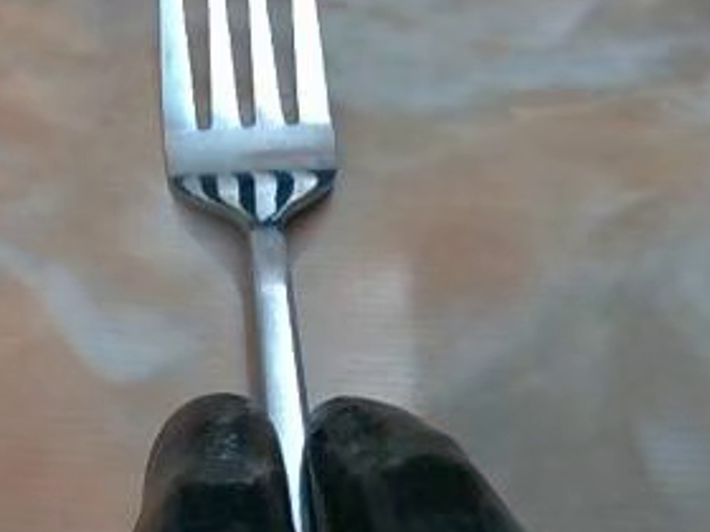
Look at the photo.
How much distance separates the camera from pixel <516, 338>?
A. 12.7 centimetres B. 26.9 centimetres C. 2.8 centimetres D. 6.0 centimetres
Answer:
A
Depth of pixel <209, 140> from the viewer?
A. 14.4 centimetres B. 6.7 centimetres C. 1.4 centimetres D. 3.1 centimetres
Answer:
A
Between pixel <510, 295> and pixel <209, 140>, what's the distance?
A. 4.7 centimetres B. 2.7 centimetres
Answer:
A
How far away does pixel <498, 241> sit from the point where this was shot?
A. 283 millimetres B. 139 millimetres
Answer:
B
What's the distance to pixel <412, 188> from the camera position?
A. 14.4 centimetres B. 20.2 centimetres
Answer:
A
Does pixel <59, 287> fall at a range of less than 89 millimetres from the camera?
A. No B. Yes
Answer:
A
